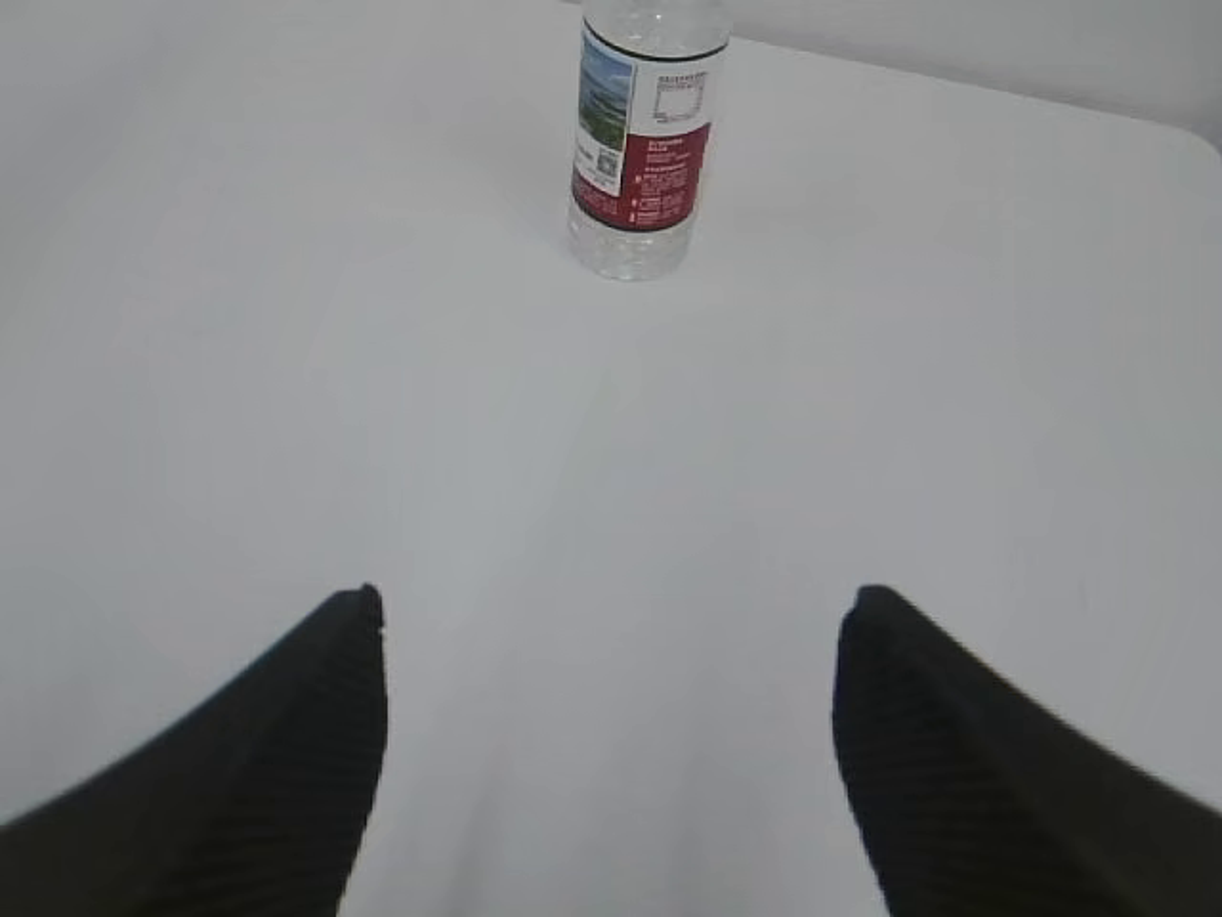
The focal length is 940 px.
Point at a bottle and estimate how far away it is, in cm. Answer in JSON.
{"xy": [652, 52], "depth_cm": 37.2}
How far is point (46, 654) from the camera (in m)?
0.330
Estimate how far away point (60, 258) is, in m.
0.445
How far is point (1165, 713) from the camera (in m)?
0.344
